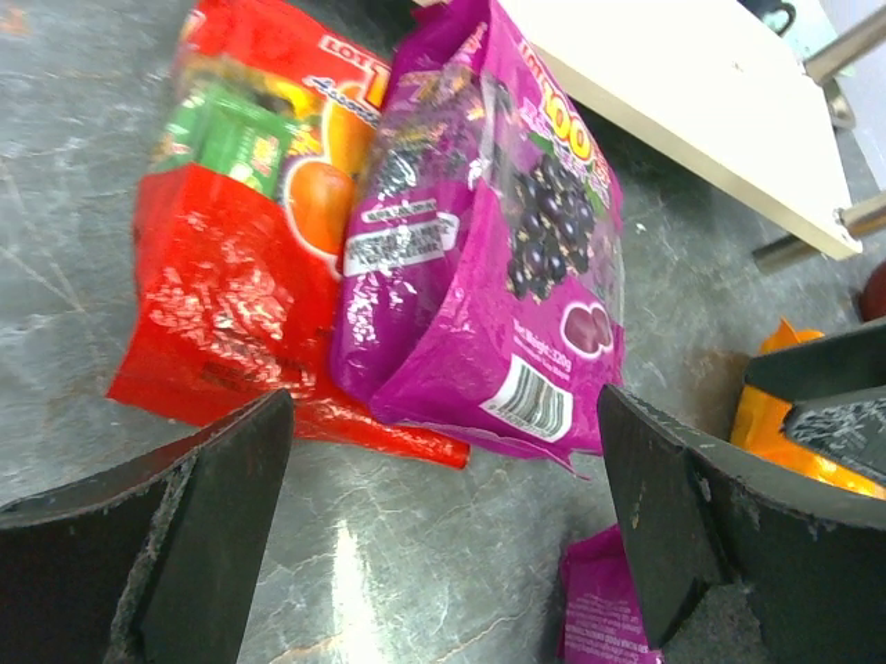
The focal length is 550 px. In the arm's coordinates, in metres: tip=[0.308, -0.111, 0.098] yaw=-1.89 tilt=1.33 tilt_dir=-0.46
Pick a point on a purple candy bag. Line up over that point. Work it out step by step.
Purple candy bag: pixel (481, 332)
Where the gripper would land: (405, 422)
Error right in the picture ~ 0.013 m
Error up in the picture ~ 0.023 m
Picture right, in the arm's axes = (cos(yaw), sin(yaw)) = (cos(-1.89), sin(-1.89)) = (-0.314, -0.949)
Picture up, in the arm's axes = (-sin(yaw), cos(yaw)) = (0.949, -0.314)
Move = error right * picture right + error up * picture up = 0.013 * (-0.314, -0.949) + 0.023 * (0.949, -0.314) = (0.018, -0.020) m
Target = tip + move = (0.308, -0.111) + (0.018, -0.020) = (0.326, -0.131) m
Distance to move = sqrt(0.018**2 + (-0.020)**2) = 0.027 m
Lined up to begin with (within 0.02 m)? 0.027 >= 0.02, so no
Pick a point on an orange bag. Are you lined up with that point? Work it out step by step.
Orange bag: pixel (247, 190)
Where the gripper would land: (405, 422)
Error right in the picture ~ -0.057 m
Error up in the picture ~ 0.068 m
Picture right, in the arm's axes = (cos(yaw), sin(yaw)) = (cos(-1.89), sin(-1.89)) = (-0.314, -0.949)
Picture up, in the arm's axes = (-sin(yaw), cos(yaw)) = (0.949, -0.314)
Move = error right * picture right + error up * picture up = -0.057 * (-0.314, -0.949) + 0.068 * (0.949, -0.314) = (0.082, 0.033) m
Target = tip + move = (0.308, -0.111) + (0.082, 0.033) = (0.390, -0.078) m
Distance to move = sqrt(0.082**2 + 0.033**2) = 0.088 m
Lined up (within 0.02 m)? 0.088 >= 0.02, so no
